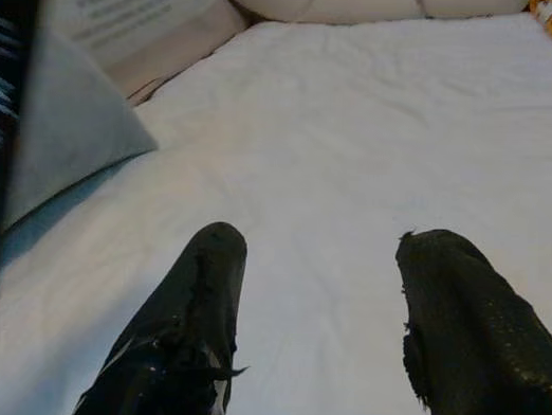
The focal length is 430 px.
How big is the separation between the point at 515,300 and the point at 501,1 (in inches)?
46.13

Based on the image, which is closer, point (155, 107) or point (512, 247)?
point (512, 247)

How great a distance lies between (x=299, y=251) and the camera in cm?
40.0

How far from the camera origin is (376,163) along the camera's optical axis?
517 millimetres

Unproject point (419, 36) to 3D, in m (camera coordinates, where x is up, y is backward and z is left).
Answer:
(0.371, -0.924, -0.311)

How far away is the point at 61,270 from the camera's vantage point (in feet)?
1.327

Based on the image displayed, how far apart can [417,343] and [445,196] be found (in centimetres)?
39.5

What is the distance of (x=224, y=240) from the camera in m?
0.097

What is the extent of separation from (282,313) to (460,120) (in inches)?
16.03

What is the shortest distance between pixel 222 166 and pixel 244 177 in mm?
42

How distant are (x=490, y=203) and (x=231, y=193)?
27.7cm

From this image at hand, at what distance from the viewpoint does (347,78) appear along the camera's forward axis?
0.759 metres

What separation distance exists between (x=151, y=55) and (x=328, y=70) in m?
0.345

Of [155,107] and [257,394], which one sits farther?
[155,107]

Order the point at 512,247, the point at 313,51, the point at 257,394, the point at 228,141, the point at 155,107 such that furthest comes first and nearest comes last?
the point at 313,51, the point at 155,107, the point at 228,141, the point at 512,247, the point at 257,394

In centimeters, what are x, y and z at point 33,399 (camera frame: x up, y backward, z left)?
(-13.5, -30.6, 17.1)

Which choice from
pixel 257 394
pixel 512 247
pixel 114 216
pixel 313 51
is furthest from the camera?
pixel 313 51

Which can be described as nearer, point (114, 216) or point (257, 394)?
point (257, 394)

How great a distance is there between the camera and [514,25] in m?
0.920

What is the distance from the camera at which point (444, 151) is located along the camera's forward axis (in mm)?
525

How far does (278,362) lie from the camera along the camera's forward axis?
1.010 feet

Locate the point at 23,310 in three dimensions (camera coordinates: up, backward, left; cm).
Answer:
(-8.7, -36.8, 21.3)

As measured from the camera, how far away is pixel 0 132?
0.733ft
